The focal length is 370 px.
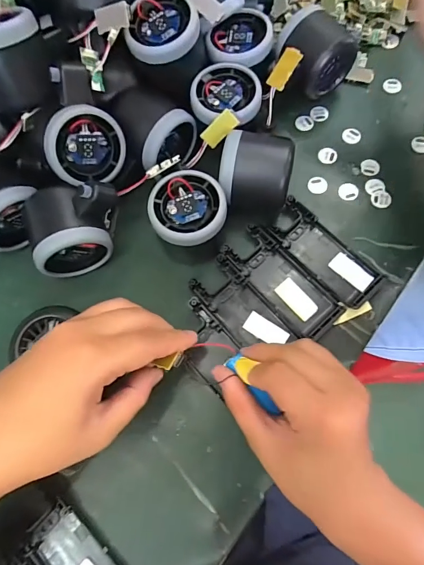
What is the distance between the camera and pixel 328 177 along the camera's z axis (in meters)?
0.332

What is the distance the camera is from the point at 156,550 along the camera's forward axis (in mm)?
253

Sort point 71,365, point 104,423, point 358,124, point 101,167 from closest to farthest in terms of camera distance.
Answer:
point 71,365 → point 104,423 → point 101,167 → point 358,124

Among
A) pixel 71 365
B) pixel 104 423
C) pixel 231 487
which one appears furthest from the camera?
pixel 231 487

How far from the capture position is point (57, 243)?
267 mm

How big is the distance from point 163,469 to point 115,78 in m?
0.313

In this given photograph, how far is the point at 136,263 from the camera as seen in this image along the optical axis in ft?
1.059

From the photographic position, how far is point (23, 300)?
30.8 centimetres

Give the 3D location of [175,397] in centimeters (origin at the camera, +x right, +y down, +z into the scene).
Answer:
(-2.8, 8.8, 28.2)

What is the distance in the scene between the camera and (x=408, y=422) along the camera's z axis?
1242mm

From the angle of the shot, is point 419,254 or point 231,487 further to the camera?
point 419,254

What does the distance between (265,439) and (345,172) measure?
239 millimetres

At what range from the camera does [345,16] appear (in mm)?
361

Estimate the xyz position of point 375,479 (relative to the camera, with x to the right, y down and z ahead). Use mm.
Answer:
(103, 124, 233)

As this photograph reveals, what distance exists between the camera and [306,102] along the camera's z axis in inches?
13.94

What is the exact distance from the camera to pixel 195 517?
0.257 meters

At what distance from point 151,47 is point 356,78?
0.203m

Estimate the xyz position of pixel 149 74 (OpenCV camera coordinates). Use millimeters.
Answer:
(-52, -172, 307)

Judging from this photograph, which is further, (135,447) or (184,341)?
(135,447)

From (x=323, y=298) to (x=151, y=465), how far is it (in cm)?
18.1

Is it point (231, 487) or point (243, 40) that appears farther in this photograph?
point (243, 40)

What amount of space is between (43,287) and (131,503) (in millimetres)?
180

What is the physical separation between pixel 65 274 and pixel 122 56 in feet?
0.624
